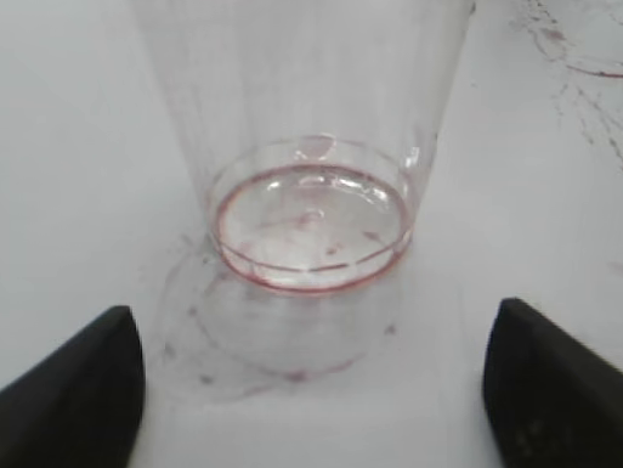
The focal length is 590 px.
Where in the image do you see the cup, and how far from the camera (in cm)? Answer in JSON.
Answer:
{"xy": [309, 191], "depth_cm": 16.3}

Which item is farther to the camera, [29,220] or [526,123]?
[526,123]

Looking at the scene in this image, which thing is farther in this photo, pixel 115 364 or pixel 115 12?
pixel 115 12

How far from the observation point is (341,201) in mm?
160

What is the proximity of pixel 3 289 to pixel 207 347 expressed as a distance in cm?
5.6

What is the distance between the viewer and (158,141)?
191 mm

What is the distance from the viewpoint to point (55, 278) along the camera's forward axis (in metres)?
0.149

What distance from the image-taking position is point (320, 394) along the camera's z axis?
0.400ft

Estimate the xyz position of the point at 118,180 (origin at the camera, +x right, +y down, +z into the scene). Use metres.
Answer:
(-0.057, -0.016, 0.177)

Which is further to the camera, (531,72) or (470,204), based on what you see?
(531,72)

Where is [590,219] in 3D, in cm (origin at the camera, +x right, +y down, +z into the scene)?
(7.3, -0.4, 15.6)

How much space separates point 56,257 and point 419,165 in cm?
10.2

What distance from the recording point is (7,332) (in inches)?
5.41

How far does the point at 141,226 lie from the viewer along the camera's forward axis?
0.162 metres

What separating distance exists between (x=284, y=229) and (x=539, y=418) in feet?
0.254

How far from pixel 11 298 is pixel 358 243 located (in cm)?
8.5

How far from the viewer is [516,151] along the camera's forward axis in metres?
0.180

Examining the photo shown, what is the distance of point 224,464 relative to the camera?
112mm
